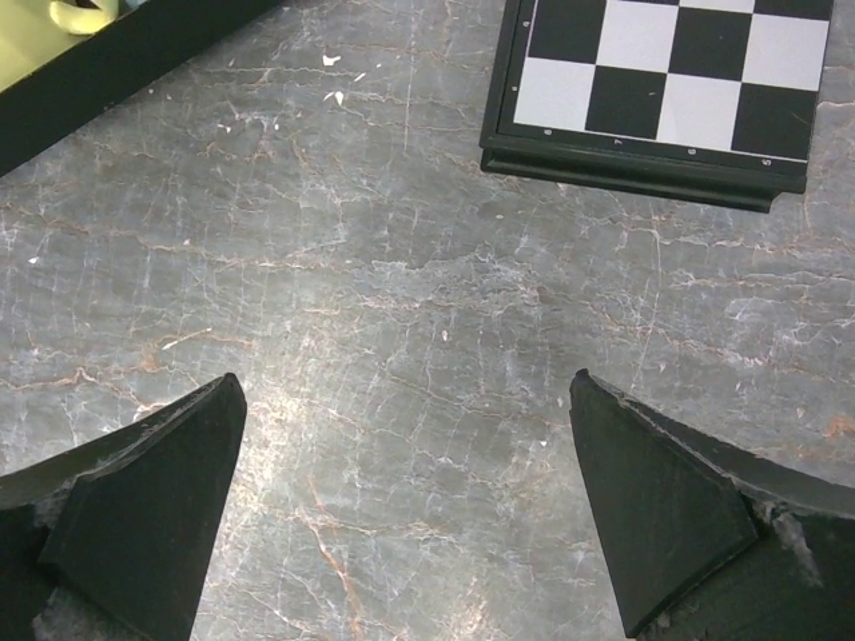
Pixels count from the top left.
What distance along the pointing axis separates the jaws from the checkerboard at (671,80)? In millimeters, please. Roughly 194 mm.
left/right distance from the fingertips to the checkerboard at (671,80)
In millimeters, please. Just about 131 mm right.
